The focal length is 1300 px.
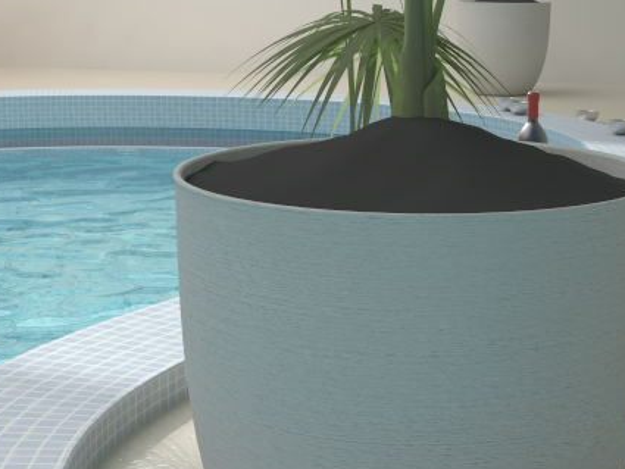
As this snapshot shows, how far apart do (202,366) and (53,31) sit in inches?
385

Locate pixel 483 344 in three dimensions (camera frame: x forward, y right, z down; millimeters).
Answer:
(1501, 197, 127)

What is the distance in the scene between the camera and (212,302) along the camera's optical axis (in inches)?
64.1

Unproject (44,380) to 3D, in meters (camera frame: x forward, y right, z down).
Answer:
(2.70, -0.54, 0.29)

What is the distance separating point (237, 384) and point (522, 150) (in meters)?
0.48

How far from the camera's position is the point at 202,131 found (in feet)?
27.3

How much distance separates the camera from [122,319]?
3.13 metres

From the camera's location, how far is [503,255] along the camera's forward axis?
4.86 ft

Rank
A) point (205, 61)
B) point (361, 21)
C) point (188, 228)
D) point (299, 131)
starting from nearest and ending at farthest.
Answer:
1. point (188, 228)
2. point (361, 21)
3. point (299, 131)
4. point (205, 61)

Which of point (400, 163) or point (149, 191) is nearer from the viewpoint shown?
point (400, 163)

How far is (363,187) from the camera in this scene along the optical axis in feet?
5.48

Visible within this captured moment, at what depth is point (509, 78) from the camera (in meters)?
8.83

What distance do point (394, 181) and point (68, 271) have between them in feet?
11.7

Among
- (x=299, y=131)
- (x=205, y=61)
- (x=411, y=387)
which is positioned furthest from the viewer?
(x=205, y=61)

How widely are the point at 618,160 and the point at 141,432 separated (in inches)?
46.8

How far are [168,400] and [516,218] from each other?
144 cm

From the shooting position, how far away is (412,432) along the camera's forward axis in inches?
60.1

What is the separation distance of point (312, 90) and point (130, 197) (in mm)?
2996

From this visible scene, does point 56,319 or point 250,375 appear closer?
point 250,375

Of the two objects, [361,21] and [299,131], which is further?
[299,131]

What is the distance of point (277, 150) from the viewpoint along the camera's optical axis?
1879 mm

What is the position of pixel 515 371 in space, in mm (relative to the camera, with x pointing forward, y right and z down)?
(1518, 237, 159)

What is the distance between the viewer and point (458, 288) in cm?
148
